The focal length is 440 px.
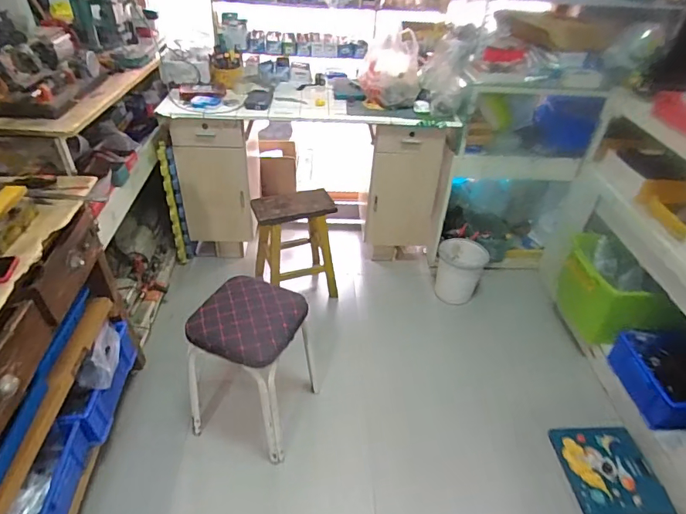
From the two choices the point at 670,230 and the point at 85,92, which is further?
the point at 670,230

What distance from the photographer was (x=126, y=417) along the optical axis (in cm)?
144.5

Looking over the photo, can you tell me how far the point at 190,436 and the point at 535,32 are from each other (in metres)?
1.934

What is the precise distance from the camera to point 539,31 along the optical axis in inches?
67.82

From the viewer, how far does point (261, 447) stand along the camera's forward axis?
1429 mm

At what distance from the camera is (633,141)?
64.65 inches

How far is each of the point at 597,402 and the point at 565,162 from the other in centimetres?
95.3

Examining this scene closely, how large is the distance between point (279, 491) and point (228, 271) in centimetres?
106.7

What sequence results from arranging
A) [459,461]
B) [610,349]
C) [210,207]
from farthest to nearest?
[210,207] → [610,349] → [459,461]

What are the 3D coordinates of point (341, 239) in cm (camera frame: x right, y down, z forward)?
(-1.0, -9.1, 230.6)

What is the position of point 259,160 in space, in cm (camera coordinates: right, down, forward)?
(-41.1, -47.5, 216.1)

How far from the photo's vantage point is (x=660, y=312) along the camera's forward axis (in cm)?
137.1

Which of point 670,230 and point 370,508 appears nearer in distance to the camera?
point 370,508

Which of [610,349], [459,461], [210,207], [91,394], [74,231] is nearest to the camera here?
[74,231]

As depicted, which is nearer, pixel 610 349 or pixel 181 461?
pixel 181 461

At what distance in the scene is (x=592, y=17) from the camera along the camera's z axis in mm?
1733

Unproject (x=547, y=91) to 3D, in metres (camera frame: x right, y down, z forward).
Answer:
(0.850, -0.689, 1.835)

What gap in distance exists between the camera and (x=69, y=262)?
105.9 cm

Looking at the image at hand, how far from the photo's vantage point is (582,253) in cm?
165.5

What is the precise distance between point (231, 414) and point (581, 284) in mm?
1369

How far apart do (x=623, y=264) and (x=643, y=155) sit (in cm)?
44.6

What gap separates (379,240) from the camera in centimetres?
208.5

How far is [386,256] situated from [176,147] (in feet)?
3.417
